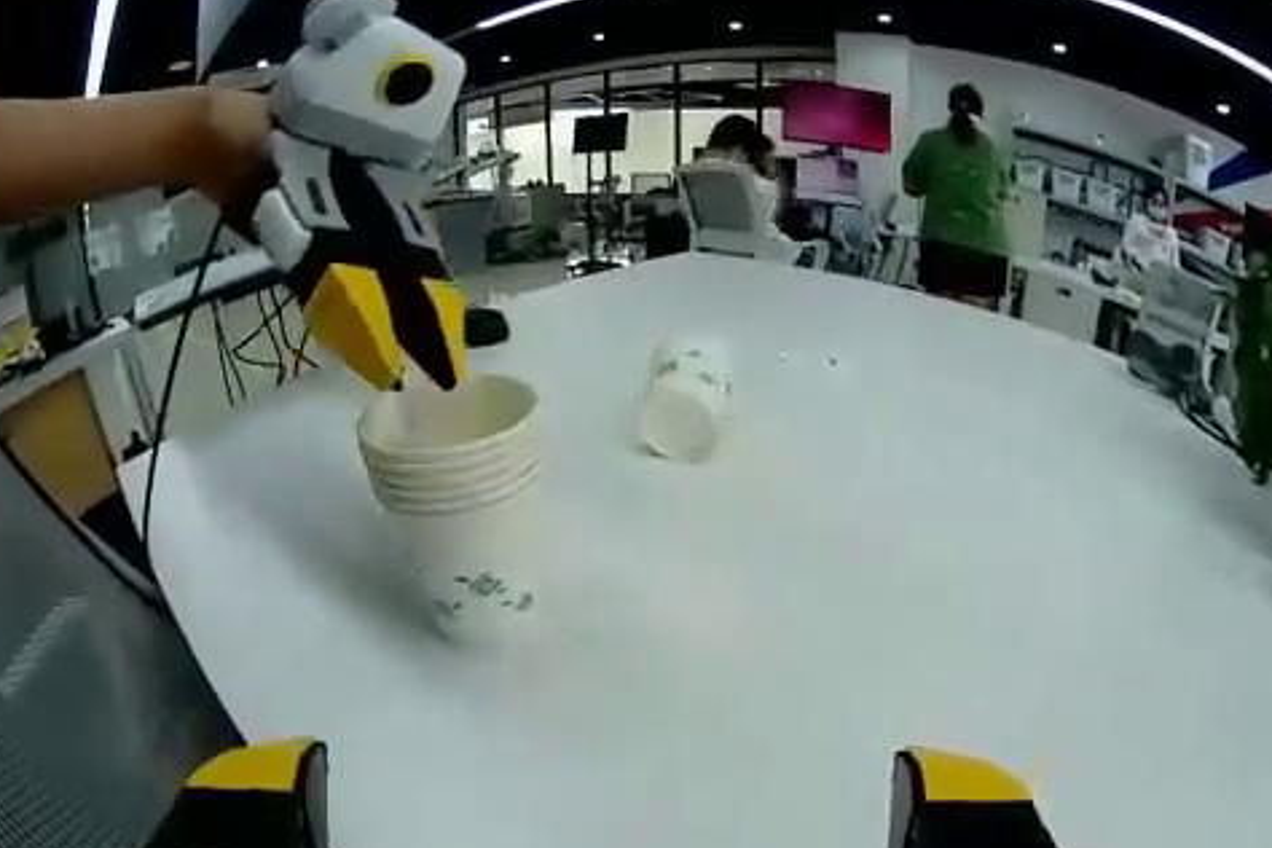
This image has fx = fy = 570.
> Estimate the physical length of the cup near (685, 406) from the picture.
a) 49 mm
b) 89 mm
b
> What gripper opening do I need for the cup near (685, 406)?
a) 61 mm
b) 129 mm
a
